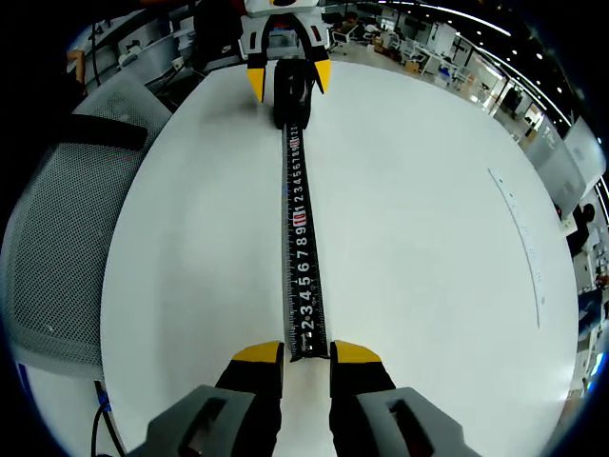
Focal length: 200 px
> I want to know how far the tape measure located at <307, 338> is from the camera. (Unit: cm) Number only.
11.7
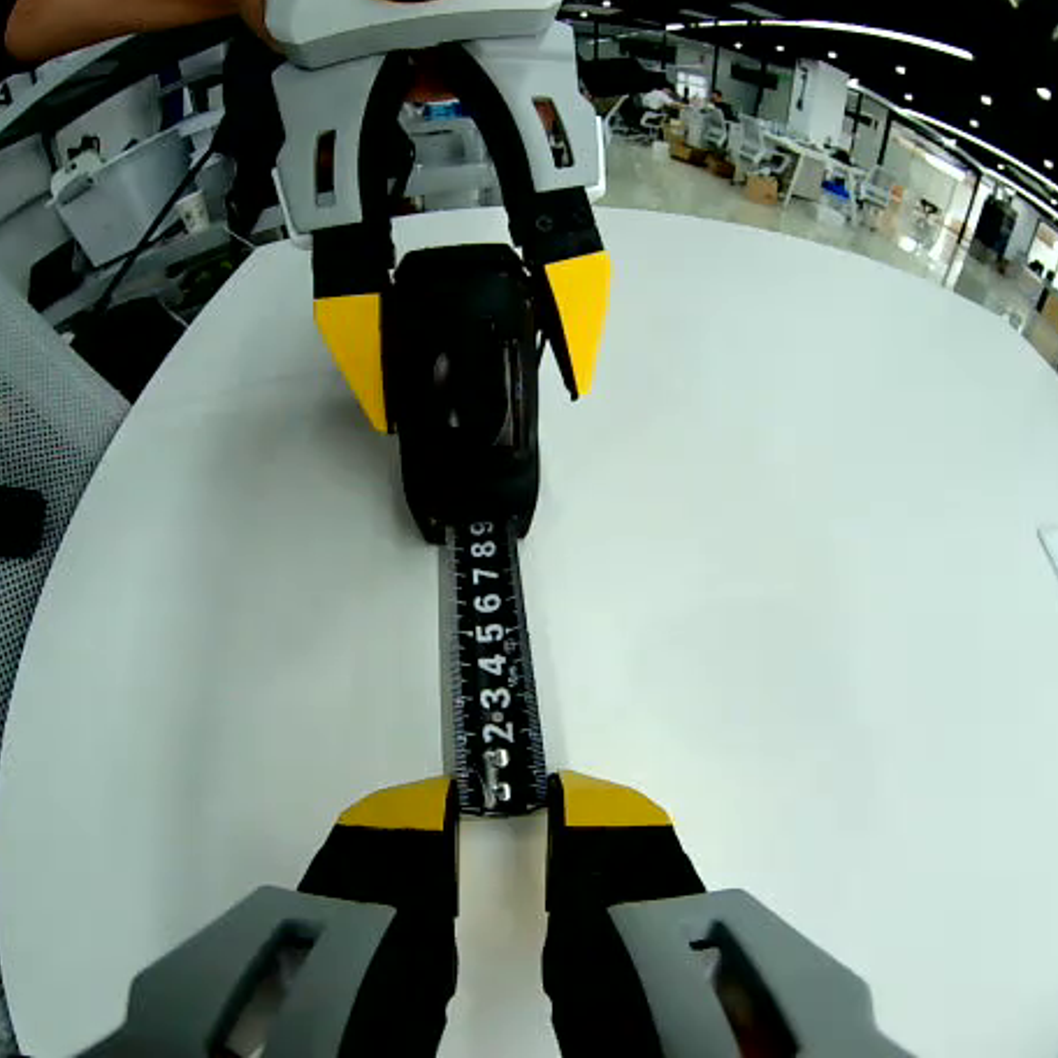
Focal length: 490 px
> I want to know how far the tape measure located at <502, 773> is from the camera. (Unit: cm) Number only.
11.6
